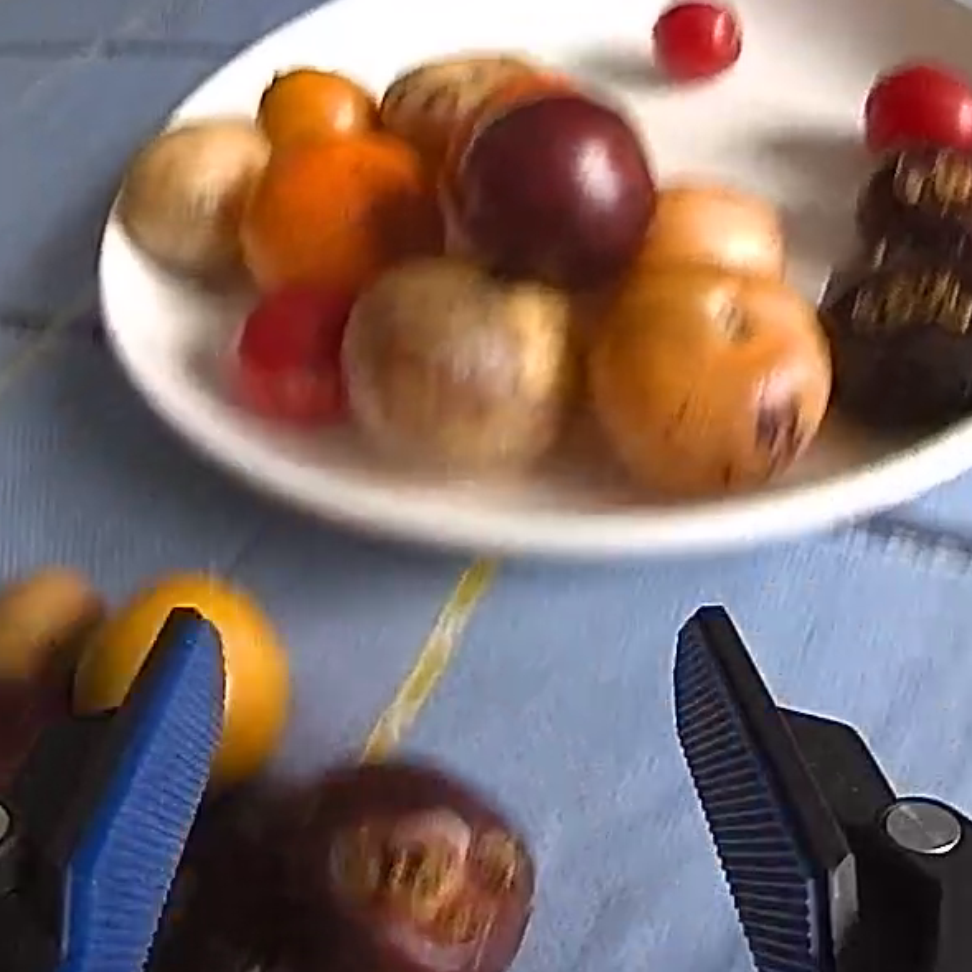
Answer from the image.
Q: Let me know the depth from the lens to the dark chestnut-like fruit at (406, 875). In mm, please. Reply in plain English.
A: From where the picture was taken, the dark chestnut-like fruit at (406, 875) is about 126 mm away.
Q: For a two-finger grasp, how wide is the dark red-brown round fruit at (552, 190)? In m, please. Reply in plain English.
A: To grasp the dark red-brown round fruit at (552, 190), the gripper must open about 0.040 m.
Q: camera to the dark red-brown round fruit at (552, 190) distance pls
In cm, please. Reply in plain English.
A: The estimated depth of the dark red-brown round fruit at (552, 190) from the camera is 18.3 cm.
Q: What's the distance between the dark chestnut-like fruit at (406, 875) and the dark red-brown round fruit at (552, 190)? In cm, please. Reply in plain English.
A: The segment joining the dark chestnut-like fruit at (406, 875) and the dark red-brown round fruit at (552, 190) has a length of 11.8 cm.
